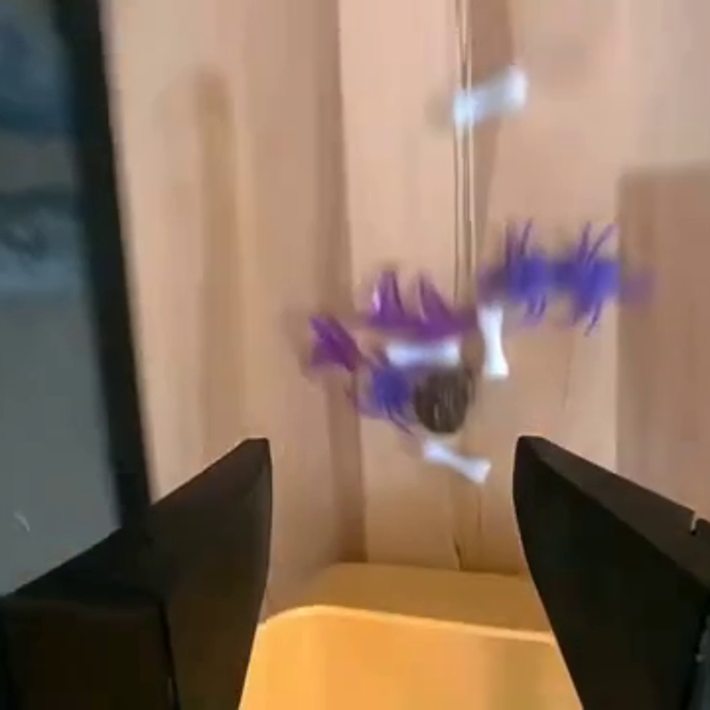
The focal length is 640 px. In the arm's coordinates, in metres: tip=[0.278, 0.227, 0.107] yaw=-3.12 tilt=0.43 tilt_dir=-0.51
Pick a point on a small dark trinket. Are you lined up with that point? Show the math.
Small dark trinket: pixel (444, 387)
Where the gripper would land: (499, 363)
Error right in the picture ≈ -0.018 m
Error up in the picture ≈ -0.010 m
Picture right, in the arm's axes = (cos(yaw), sin(yaw)) = (cos(-3.12), sin(-3.12)) = (-1.000, -0.022)
Picture up, in the arm's axes = (-sin(yaw), cos(yaw)) = (0.022, -1.000)
Move = error right * picture right + error up * picture up = -0.018 * (-1.000, -0.022) + (-0.010) * (0.022, -1.000) = (0.018, 0.010) m
New position = tip + move = (0.278, 0.227) + (0.018, 0.010) = (0.296, 0.237) m
Distance to move = sqrt(0.018^2 + 0.010^2) = 0.021 m
Lined up (within 0.02 m)? 0.021 >= 0.02, so no
